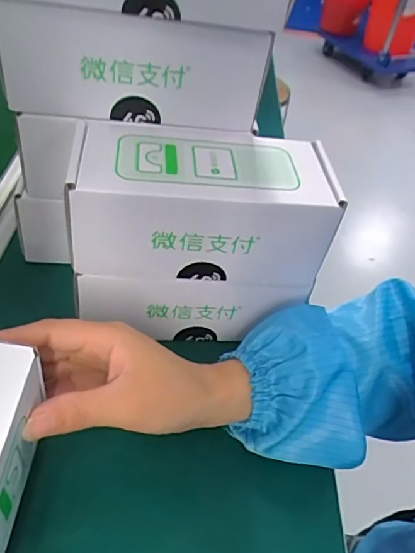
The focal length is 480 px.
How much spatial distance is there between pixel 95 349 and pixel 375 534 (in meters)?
0.381

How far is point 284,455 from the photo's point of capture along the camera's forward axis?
0.342 metres

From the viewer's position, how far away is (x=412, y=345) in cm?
37.4

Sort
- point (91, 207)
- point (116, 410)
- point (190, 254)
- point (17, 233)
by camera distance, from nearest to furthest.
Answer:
1. point (116, 410)
2. point (91, 207)
3. point (190, 254)
4. point (17, 233)

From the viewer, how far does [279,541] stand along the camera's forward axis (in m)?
0.316

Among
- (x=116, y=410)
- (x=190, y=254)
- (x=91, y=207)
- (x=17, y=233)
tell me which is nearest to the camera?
(x=116, y=410)

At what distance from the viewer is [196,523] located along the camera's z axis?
0.318m

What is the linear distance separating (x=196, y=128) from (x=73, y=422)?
22.5cm

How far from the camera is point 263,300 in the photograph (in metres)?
0.386

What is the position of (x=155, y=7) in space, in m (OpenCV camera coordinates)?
(-0.032, -0.166, 0.294)

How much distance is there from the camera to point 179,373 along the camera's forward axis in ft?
0.986

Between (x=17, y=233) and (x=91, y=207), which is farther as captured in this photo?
(x=17, y=233)

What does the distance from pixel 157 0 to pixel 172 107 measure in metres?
0.075

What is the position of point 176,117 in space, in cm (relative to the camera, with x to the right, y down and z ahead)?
(-2.3, -11.9, 35.8)

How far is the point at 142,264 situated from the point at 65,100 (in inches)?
5.07

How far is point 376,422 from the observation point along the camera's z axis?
37.6cm

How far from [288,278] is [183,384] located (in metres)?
0.123

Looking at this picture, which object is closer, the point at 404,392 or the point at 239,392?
the point at 239,392

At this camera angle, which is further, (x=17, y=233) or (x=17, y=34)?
(x=17, y=233)

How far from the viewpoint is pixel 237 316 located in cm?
39.9

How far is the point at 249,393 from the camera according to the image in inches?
12.91

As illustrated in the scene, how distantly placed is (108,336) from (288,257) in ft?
0.473

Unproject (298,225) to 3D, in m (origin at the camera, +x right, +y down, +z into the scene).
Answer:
(0.063, -0.035, 0.331)
